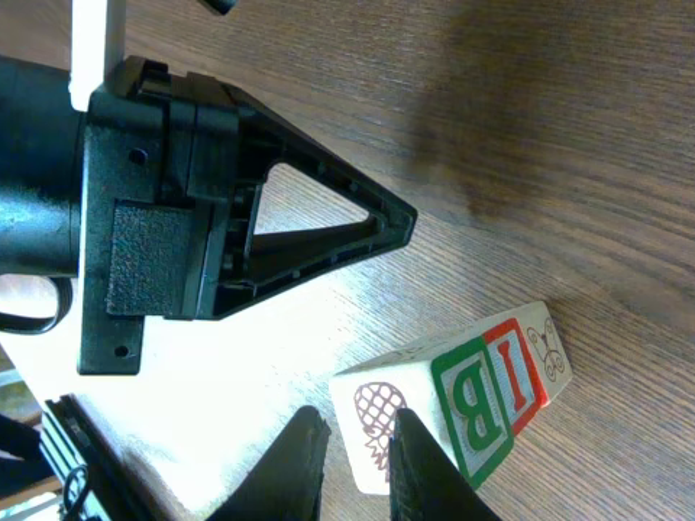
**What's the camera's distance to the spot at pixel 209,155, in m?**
about 0.099 metres

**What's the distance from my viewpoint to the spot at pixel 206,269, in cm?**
about 12.3 centimetres

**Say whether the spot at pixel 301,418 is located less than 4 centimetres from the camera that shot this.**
nope

